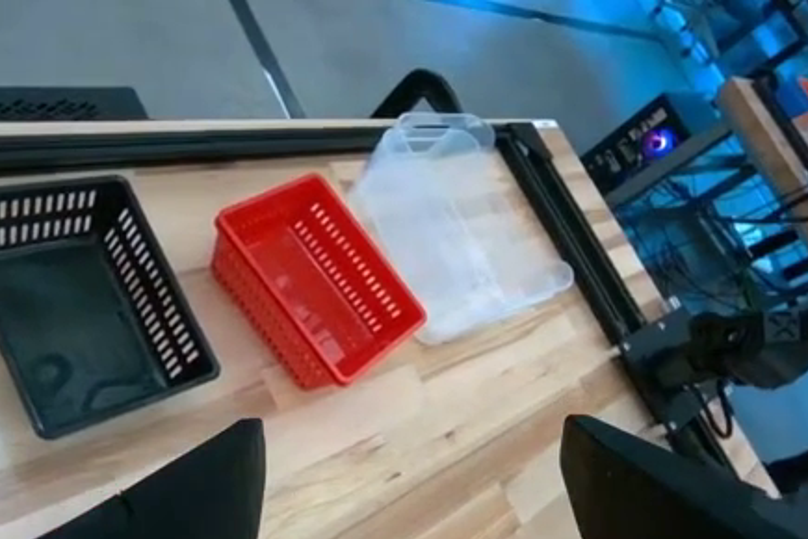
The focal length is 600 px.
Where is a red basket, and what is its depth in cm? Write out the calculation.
Position in the image: (301, 268)
Opposite edges: (253, 322), (367, 236)
Size in the image = √((367 − 253)² + (322 − 236)²) = 143 px
True size ≈ 12.0 cm
Distance = focal length × true size / size in the image = 600 × 12.0 / 143 = 50.3 cm
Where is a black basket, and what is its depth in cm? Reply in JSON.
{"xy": [99, 335], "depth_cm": 40.7}
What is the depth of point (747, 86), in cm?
181.1
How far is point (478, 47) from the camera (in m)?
2.885
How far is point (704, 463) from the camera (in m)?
0.726
